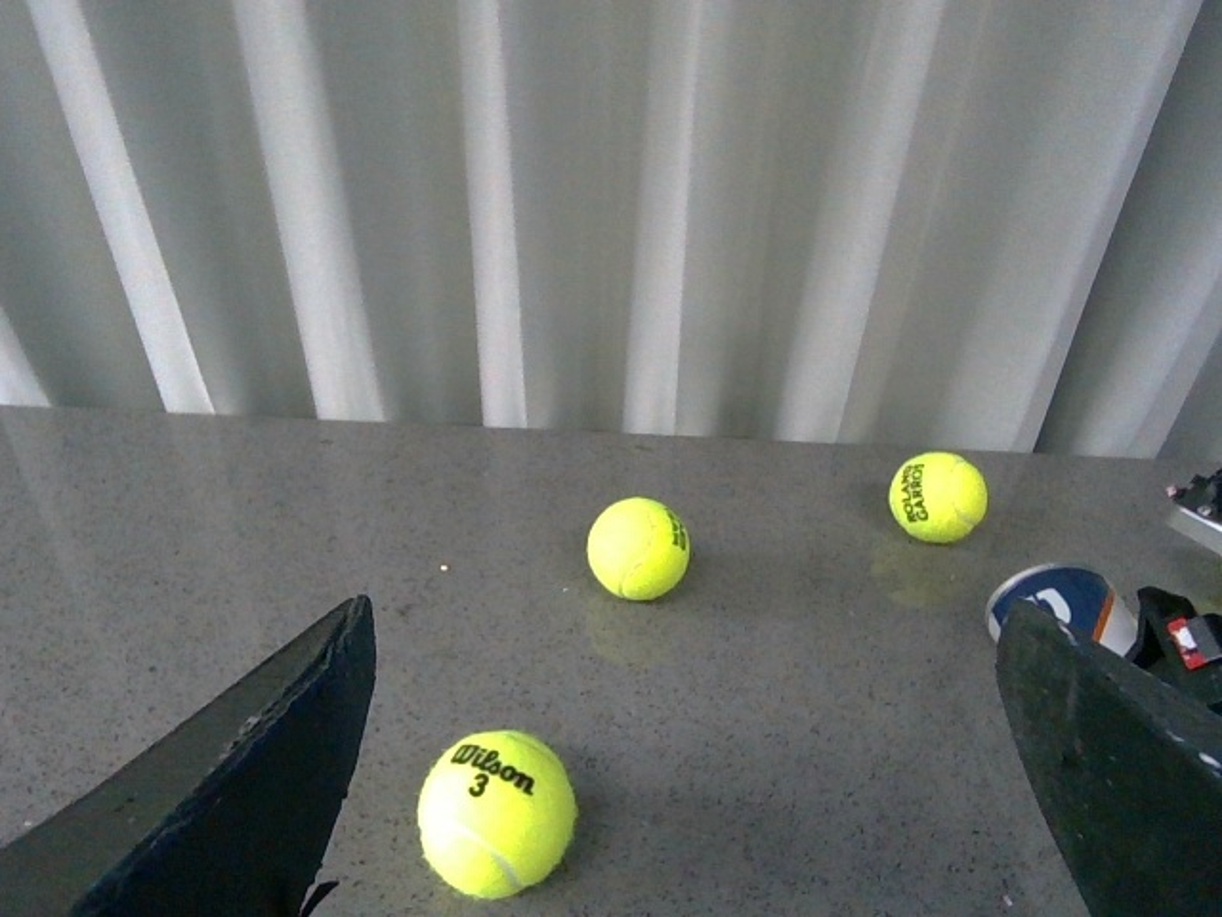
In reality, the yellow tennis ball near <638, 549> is 6.6 centimetres wide.
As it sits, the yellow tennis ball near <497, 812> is 6.5 centimetres tall.
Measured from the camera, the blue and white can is 39.2 centimetres away.
